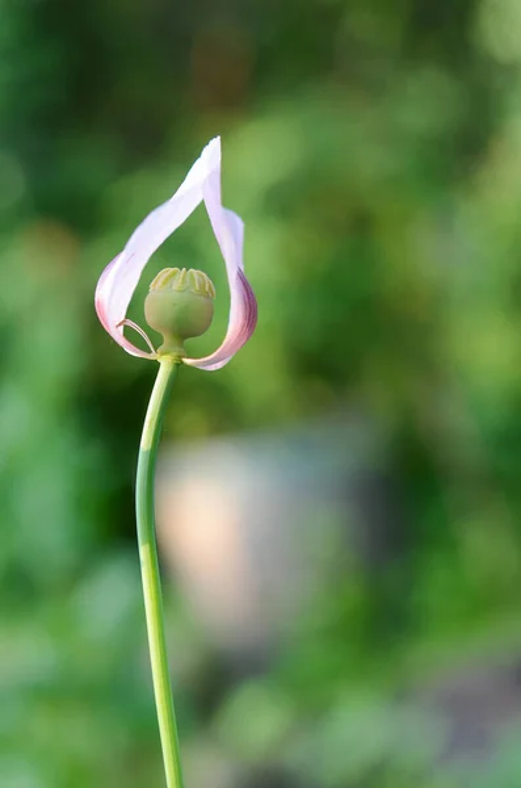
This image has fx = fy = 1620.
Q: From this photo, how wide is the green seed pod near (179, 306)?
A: 1.9 centimeters
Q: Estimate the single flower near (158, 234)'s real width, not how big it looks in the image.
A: 3.4 centimeters
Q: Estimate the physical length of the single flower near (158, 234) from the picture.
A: 6.1 centimeters
